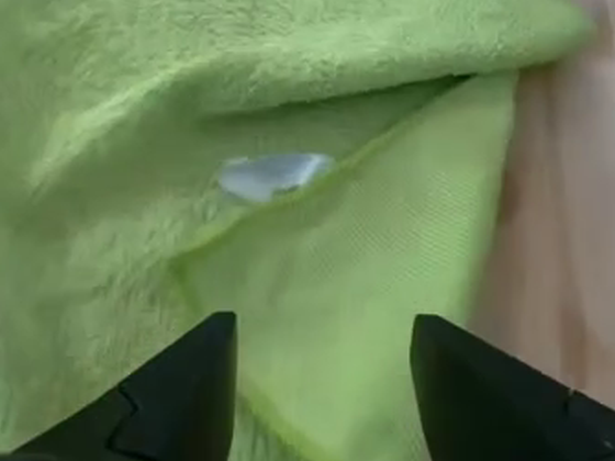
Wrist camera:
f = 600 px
**What's the range from the camera to point (x=503, y=114), in millimetres?**
238

**What's the range from the camera to point (x=549, y=313), in millimetres?**
213

**What's the range from the camera to point (x=193, y=111), in millimetres?**
195

**What's the range from the camera to point (x=469, y=250), in millimetres?**
204

**What's the range from the camera to point (x=379, y=302), in millimetres?**
189

